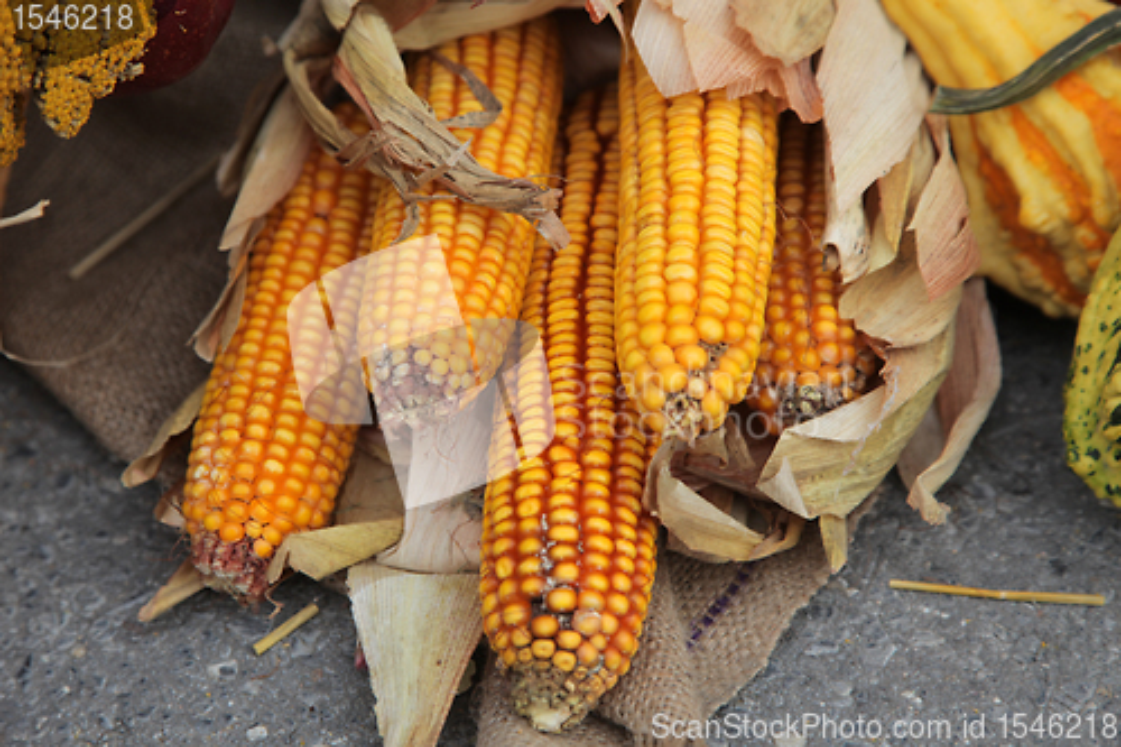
> Report the depth value at the pale dried husk leaf @ <252, 211>. Report lengths in inches. Reply in plain English.
The distance from the camera to the pale dried husk leaf @ <252, 211> comes out to 15.5 inches.
> So how far away from us is the maize cob @ <584, 467> in this picture? Report lengths in inches. Reply in plain English.
The distance between the lens and the maize cob @ <584, 467> is 13.5 inches.
> Could you estimate how far the surface at <1014, 191> is from the camera? Report lengths in inches. Reply in plain English.
The image puts the surface at <1014, 191> at a depth of 15.8 inches.
> Give me the range from the camera to the dried straw piece @ <996, 593>. Report lengths in inches. Reply in plain English.
In camera coordinates, the dried straw piece @ <996, 593> has a depth of 14.7 inches.
> Give me the range from the camera to the surface at <559, 431>. Report lengths in inches. Reply in plain English.
The camera depth at the surface at <559, 431> is 13.6 inches.
> I need the actual distance from the dried straw piece @ <996, 593> to the pale dried husk leaf @ <252, 211>, not the on-screen one. Report lengths in inches. Reply in plain English.
Measured point to point, the dried straw piece @ <996, 593> and the pale dried husk leaf @ <252, 211> are 9.9 inches apart.
